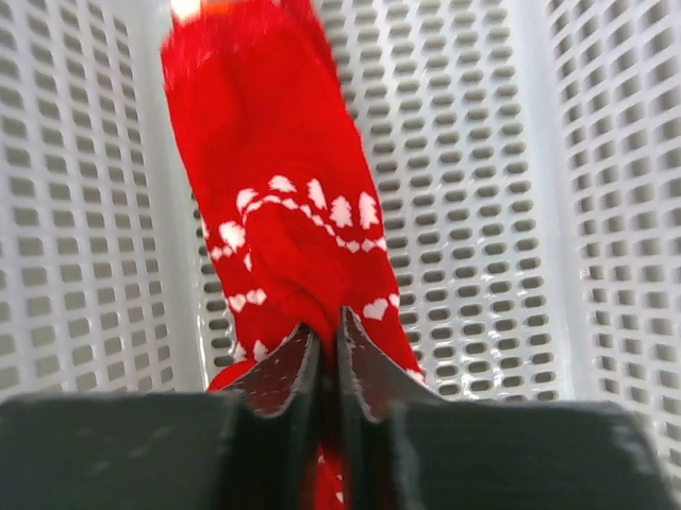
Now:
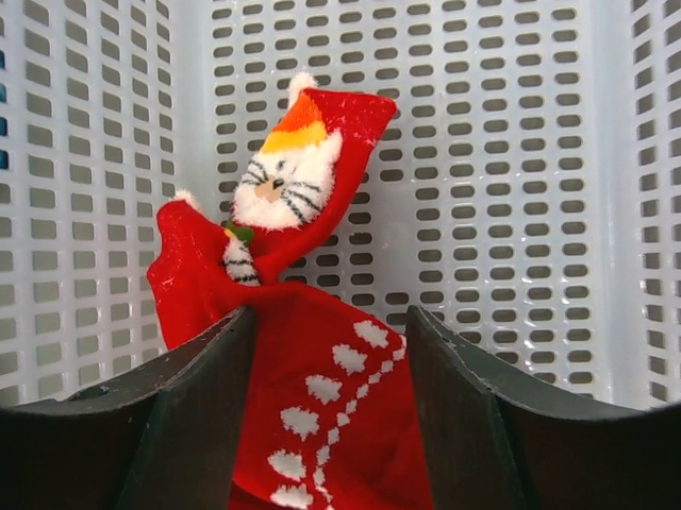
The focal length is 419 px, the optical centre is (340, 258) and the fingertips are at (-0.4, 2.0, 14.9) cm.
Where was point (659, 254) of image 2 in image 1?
[598, 243]
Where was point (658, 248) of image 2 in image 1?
[596, 238]
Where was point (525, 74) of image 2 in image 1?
[467, 75]
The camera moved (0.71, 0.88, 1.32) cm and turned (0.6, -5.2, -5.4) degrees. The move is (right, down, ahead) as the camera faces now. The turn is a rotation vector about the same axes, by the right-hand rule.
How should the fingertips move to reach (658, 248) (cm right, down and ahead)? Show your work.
Same point in image 1: (596, 238)
Lens distortion: small
Without the rotation = (596, 238) rotated by (-0.6, 5.2, 5.4) degrees = (652, 269)
Shift in y = 269 − 248 = 21 px
Pixels from centre = 269 − 258 = 11 px
Depth = (focal length × move down − pixels from centre × move ahead) / shift = (419 × 0.88 − 11 × 1.32) / 21 = (368.72 − 14.52) / 21 = 354.2 / 21 = 16.9 cm
Right of the camera ≈ 13.0 cm
Down from the camera ≈ -0.4 cm
Offset = (right, down, depth) − fingertips = (13.0, -0.4, 16.9) − (-0.4, 2.0, 14.9) = (13.4, -2.4, 2.0) cm
If I closed now, would that point be between the fingertips? no
